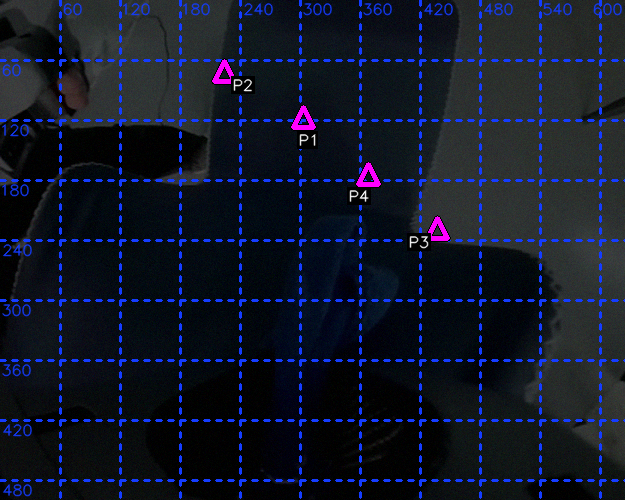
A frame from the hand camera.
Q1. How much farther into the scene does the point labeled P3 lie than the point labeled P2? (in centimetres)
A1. Approximately 44.7 centimeters.

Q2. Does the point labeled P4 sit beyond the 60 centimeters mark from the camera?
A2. No

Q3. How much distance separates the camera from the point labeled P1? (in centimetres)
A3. 30.9 centimeters or so.

